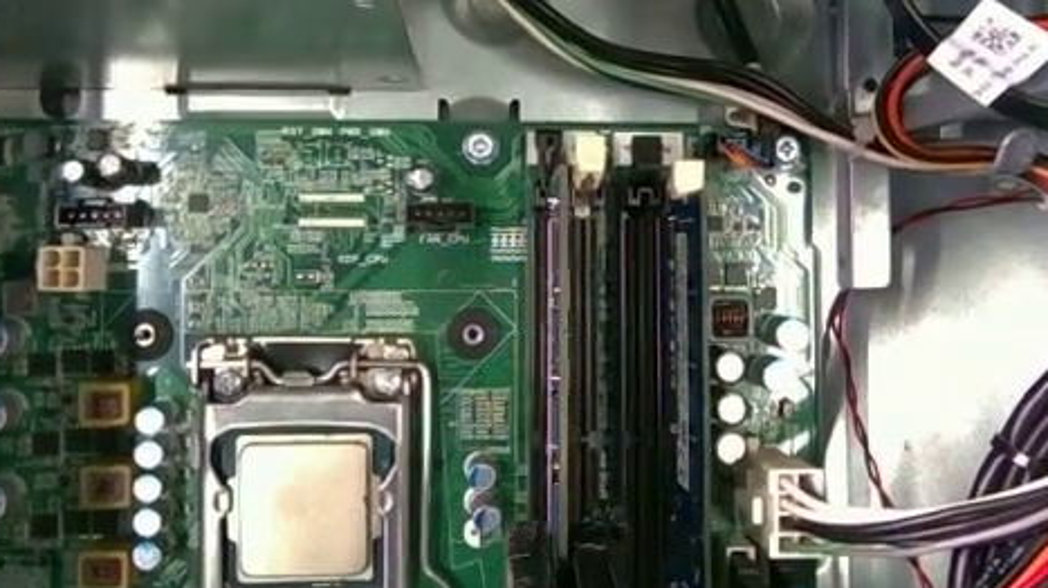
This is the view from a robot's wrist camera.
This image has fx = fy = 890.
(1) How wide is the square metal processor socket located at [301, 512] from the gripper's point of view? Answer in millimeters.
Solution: 31 mm
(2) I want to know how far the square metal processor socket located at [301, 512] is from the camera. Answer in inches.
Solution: 7.8 in
